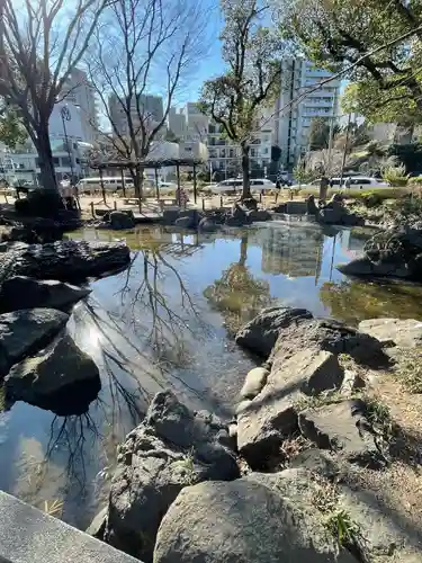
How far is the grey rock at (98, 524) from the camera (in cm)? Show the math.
Endpoints: (107, 504), (99, 539)
True span ≈ 25.4 cm
Apparent span = √((107 - 99)² + (539 - 504)²) = 36 px
Focal length ≈ 360 px
Distance from the camera = focal length · true span / apparent span = 360 · 25.4 / 36 = 254.0 cm
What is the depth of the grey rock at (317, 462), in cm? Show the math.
Endpoints: (290, 458), (340, 475)
True span ≈ 34.5 cm
Apparent span = √((340 - 290)² + (475 - 458)²) = 53 px
Distance from the camera = focal length · true span / apparent span = 360 · 34.5 / 53 = 234.3 cm
